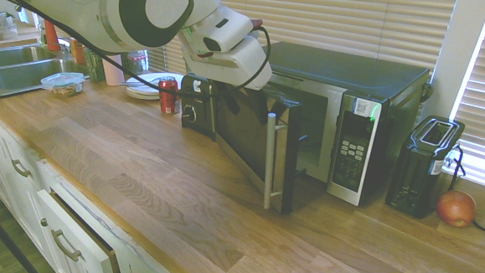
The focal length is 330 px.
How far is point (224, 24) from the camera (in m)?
0.484
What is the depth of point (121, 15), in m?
0.402
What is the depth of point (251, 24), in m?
0.485
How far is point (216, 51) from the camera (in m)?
0.507
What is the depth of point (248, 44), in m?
0.486
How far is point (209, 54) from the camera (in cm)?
53.4
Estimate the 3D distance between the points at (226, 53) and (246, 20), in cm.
5.5
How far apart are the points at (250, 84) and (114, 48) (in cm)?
21.0
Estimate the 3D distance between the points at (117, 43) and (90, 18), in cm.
5.1
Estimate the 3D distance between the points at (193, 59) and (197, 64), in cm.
1.1
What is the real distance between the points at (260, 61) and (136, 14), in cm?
18.7
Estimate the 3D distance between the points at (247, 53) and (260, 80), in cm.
4.6
